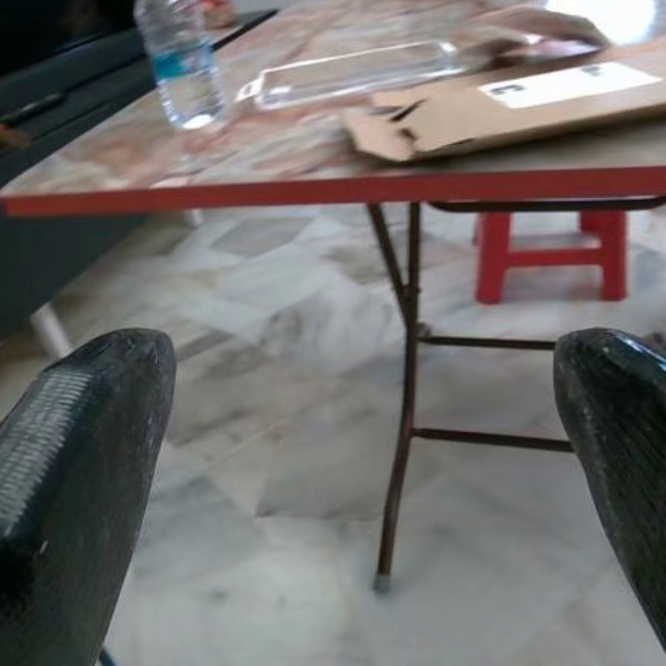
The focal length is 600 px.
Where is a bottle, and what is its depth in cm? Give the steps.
Position in the image: (170, 17)
Edge pixels: (146, 47), (204, 31)
Apparent span = √((204 − 146)² + (47 − 31)²) = 60 px
Actual span ≈ 4.8 cm
Depth = focal length × actual span ÷ apparent span = 600 × 4.8 ÷ 60 = 48.0 cm
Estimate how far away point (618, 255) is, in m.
1.185
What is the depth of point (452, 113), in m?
0.416
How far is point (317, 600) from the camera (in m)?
0.852
